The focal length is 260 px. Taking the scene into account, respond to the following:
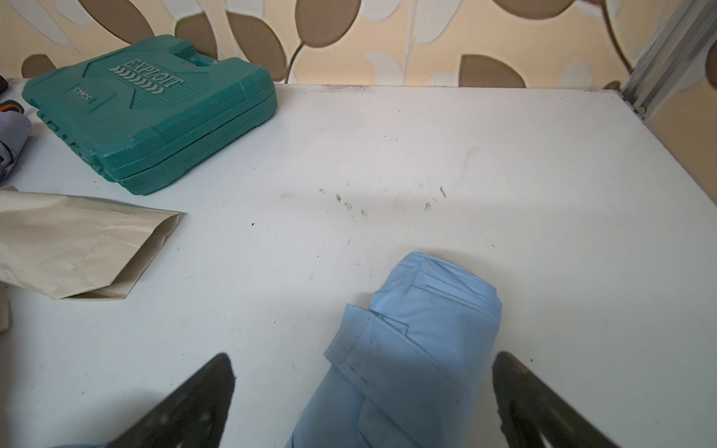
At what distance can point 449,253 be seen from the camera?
21.1 centimetres

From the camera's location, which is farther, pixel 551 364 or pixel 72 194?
pixel 72 194

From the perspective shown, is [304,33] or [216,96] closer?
[216,96]

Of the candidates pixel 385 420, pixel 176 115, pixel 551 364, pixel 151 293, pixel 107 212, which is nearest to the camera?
pixel 385 420

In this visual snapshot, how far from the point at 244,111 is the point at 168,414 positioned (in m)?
0.30

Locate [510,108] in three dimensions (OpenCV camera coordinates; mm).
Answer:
(196, -139, 336)

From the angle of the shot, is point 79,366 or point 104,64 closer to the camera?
point 79,366

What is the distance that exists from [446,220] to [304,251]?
0.12m

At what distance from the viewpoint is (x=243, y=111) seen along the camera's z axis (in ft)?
0.99

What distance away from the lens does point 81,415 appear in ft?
0.52

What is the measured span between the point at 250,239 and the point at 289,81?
12.25 inches

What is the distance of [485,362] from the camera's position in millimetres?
134

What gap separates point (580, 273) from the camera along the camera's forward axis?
0.19 meters

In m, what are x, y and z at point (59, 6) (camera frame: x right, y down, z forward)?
(-0.456, -0.309, 0.400)

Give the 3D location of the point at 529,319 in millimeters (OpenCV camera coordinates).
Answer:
(115, 60, 177)

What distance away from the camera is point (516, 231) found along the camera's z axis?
0.22m

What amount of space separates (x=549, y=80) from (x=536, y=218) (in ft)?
0.91

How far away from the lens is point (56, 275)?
0.19 m

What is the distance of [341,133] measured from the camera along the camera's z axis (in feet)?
1.06

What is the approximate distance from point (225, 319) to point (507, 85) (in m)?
0.46

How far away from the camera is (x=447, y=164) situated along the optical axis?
10.87 inches

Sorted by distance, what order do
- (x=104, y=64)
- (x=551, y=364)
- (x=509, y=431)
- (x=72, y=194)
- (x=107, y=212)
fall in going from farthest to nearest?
(x=104, y=64)
(x=72, y=194)
(x=107, y=212)
(x=551, y=364)
(x=509, y=431)

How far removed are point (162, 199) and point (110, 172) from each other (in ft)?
0.14
